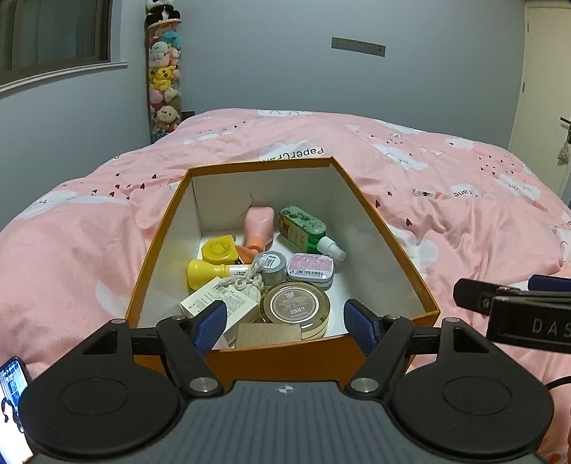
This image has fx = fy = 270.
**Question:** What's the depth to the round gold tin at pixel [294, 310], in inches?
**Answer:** It's 10.3 inches away.

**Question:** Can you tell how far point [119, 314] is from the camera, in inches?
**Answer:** It's roughly 8.2 inches from the lens.

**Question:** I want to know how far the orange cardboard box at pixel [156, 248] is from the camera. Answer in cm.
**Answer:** Close to 22.4 centimetres.

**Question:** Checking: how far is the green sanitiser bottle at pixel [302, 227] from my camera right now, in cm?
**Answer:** Depth: 35.9 centimetres.

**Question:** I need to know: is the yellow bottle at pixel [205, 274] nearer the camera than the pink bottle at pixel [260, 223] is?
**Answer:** Yep.

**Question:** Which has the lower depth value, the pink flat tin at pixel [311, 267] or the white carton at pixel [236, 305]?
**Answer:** The white carton is the nearer one.

